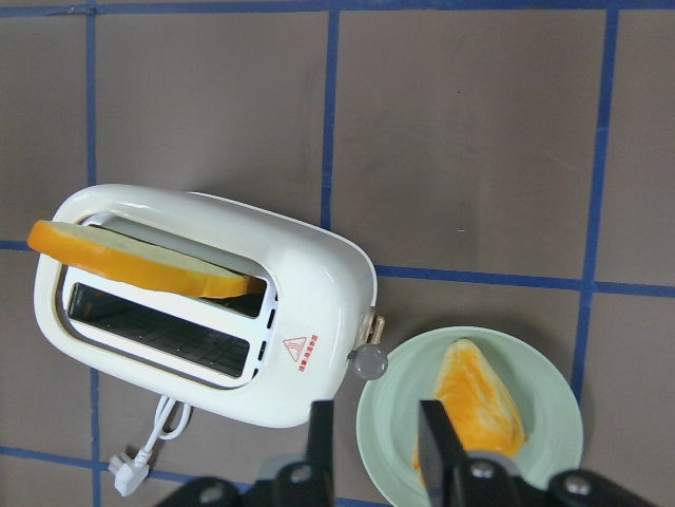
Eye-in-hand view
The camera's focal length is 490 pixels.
### Determine whether the surface at column 625, row 398 is positioned at a distance of less than 700 millimeters from the camera. Reply YES or NO.
YES.

### Please tell me the depth of the surface at column 355, row 318 as seen from the camera. I need it in mm. No need to be exact.
321 millimeters.

### Is the surface at column 123, row 359 more in the foreground than the surface at column 563, row 24? Reply YES or NO.
YES.

### Please report the distance between the lens and the surface at column 276, row 333. I need it in mm. No need to be exact.
312 millimeters.

